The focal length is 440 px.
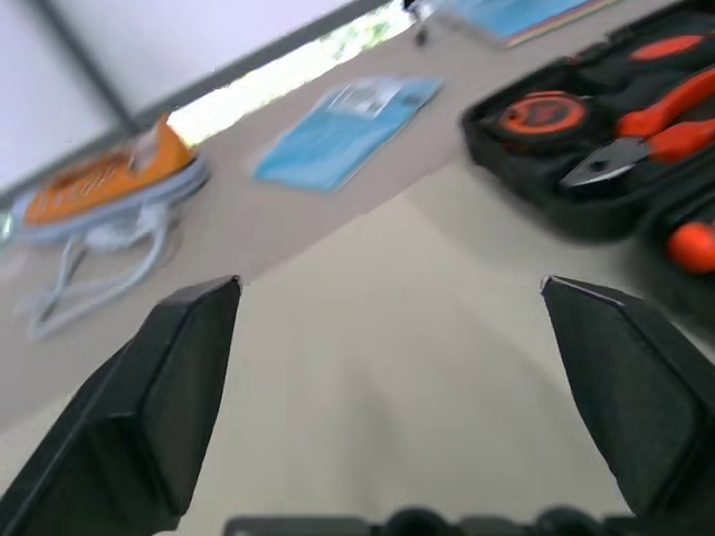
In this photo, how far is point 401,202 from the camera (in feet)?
0.961

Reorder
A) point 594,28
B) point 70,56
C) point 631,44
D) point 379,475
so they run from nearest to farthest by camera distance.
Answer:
1. point 379,475
2. point 631,44
3. point 594,28
4. point 70,56

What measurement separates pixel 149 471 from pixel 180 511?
1.3 centimetres

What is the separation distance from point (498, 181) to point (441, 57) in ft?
0.809

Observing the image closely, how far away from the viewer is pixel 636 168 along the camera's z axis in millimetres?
214

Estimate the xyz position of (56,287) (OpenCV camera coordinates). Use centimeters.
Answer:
(-28.0, 1.7, 40.8)

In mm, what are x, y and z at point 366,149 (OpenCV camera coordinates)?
(8, -100, 365)

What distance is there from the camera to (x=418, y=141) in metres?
0.349

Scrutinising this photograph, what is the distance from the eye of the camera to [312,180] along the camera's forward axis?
1.214ft

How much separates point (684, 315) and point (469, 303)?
8.4cm

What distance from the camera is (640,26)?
326 millimetres

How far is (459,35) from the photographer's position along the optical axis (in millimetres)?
474

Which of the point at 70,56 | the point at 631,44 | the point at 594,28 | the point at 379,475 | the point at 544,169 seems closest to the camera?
the point at 379,475

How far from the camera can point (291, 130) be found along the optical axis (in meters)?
0.457

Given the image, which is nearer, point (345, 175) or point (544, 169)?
point (544, 169)

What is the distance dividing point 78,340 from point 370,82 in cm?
35.0

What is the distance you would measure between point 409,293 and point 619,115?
15.9 centimetres

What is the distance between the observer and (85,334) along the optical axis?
336mm

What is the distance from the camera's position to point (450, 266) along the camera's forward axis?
0.760ft

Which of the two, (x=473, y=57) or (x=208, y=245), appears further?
(x=473, y=57)

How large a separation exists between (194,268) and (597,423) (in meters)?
0.313

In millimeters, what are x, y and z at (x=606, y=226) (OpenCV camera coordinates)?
(116, -20, 205)

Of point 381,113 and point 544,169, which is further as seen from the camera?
point 381,113
